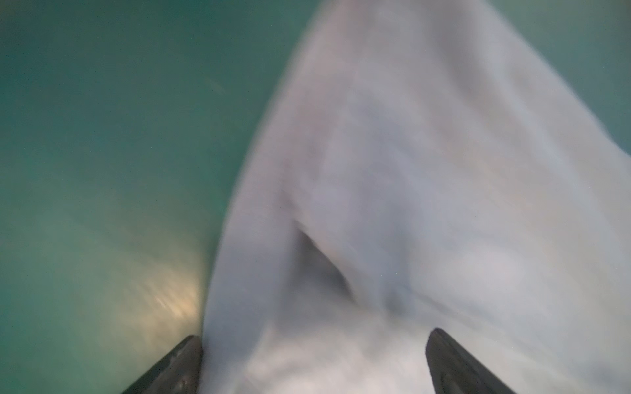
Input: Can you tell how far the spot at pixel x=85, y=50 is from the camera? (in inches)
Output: Close to 3.4in.
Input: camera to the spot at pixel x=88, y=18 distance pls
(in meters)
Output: It's 0.087m away.
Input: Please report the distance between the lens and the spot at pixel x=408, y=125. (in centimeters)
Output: About 10.5cm from the camera.
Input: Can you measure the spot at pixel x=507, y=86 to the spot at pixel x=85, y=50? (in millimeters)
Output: They're about 189mm apart.
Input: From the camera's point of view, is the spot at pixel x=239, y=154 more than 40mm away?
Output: yes
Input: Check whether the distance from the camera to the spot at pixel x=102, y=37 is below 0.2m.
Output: yes
